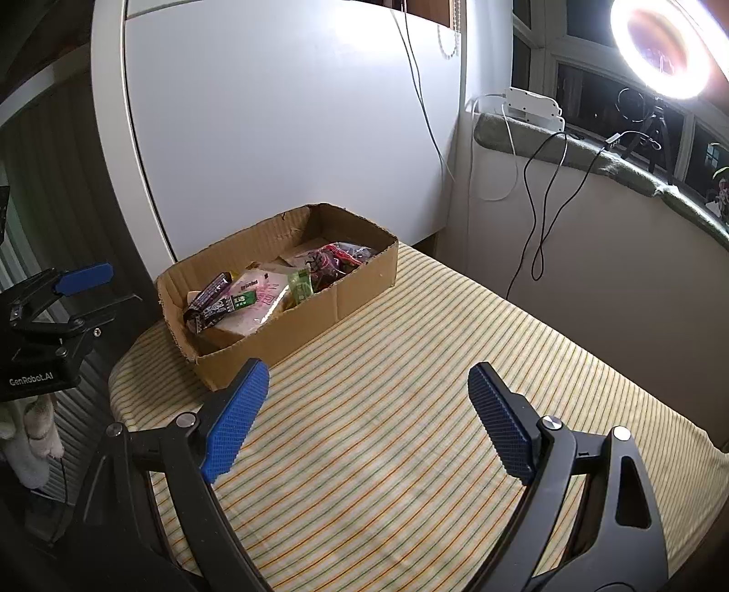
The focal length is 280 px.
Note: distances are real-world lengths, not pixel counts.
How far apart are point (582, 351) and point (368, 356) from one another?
0.830ft

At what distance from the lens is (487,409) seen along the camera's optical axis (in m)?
0.087

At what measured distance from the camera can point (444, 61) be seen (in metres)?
0.417

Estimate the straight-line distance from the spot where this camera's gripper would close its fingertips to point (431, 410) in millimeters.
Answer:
128

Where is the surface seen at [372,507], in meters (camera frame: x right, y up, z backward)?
(0.004, -0.161, -0.158)

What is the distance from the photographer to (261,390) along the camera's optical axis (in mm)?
99

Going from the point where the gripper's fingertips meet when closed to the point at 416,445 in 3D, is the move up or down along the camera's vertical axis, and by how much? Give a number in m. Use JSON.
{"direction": "down", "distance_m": 0.091}

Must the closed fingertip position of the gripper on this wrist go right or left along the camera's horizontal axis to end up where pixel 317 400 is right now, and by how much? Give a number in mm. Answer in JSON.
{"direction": "left", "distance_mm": 45}

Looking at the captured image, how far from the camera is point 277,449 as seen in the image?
0.631 ft

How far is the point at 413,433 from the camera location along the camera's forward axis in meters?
0.206

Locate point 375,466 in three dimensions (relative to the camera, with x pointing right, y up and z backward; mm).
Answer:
(7, -139, -184)

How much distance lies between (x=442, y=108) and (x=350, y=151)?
25.9 centimetres

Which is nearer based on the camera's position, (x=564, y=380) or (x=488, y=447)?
(x=488, y=447)

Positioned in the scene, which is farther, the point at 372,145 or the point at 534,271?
the point at 534,271

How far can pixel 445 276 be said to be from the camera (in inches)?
14.05

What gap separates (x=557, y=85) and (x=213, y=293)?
1.422 meters

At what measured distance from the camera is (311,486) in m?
0.170

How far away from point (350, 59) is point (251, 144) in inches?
7.72

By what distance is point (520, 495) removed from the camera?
15.1 cm

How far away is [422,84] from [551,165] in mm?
296

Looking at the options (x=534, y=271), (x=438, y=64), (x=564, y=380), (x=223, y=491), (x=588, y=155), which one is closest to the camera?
(x=223, y=491)

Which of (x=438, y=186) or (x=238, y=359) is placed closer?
(x=238, y=359)

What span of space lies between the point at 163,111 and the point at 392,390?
1.225 feet

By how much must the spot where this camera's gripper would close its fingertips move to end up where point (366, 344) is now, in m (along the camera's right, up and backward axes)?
(-0.001, -0.022, -0.151)

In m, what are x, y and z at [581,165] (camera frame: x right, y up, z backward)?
(0.407, 0.231, -0.377)

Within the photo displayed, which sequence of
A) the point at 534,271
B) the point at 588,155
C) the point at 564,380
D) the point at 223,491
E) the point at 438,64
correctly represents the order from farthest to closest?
the point at 534,271 > the point at 438,64 > the point at 588,155 > the point at 564,380 > the point at 223,491

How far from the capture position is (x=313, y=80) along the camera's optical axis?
29.9 centimetres
